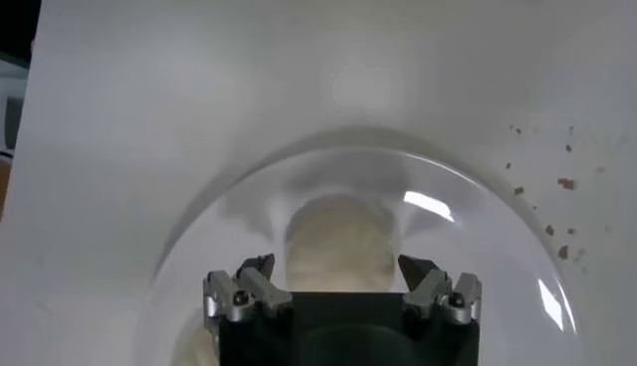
Prompt: The spot at pixel (x=467, y=66) is how far from the camera? I need it in inches. Roughly is fine. Just the number.
Response: 11

Prompt: What is the depth value of the spot at pixel (x=559, y=35)? I need it in inches. Roughly is fine. Just the number.
Response: 11

Prompt: Need the closer of the spot at pixel (x=184, y=336) and the spot at pixel (x=559, y=38) to the camera.
Response: spot at pixel (x=184, y=336)

Prompt: how far away is the spot at pixel (x=614, y=90) from the camera in this shot
I need it in inches. Roughly is fine. Just the number.
Response: 11

Prompt: From where this photo was taken, how far away is the spot at pixel (x=190, y=274)? I need it in inches. Roughly is fine. Just the number.
Response: 9

Prompt: Distance between the spot at pixel (x=467, y=66) and the spot at pixel (x=559, y=38) please
I need it in inches. Roughly is fine. Just the number.
Response: 3

Prompt: How much distance separates the camera from the spot at pixel (x=273, y=219)? I need it in inches. Roughly is fine. Just the number.
Response: 10

